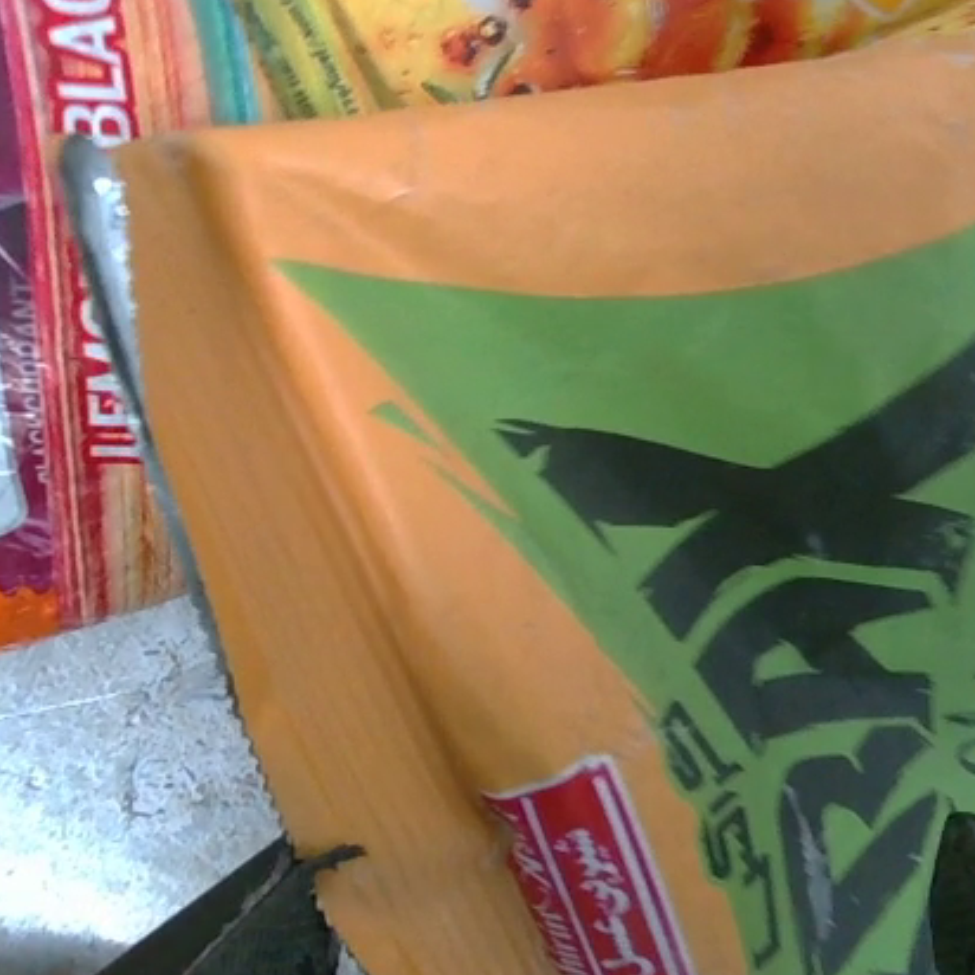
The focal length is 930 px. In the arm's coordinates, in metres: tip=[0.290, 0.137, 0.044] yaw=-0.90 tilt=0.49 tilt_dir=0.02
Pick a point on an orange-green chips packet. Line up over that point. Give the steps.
Orange-green chips packet: pixel (758, 554)
Spot straight below the gripper: (641, 867)
Error right in the image ≈ 0.011 m
Error up in the image ≈ 0.032 m
Image right, in the arm's axes = (cos(yaw), sin(yaw)) = (cos(-0.90), sin(-0.90)) = (0.622, -0.783)
Image up, in the arm's axes = (-sin(yaw), cos(yaw)) = (0.783, 0.622)
Move = error right × image right + error up × image up = 0.011 × (0.622, -0.783) + 0.032 × (0.783, 0.622) = (0.032, 0.011) m
Target = tip + move = (0.290, 0.137) + (0.032, 0.011) = (0.322, 0.148) m
Distance to move = √(0.032² + 0.011²) = 0.034 m
Lined up already (within 0.02 m)? 0.034 ≥ 0.02, so no
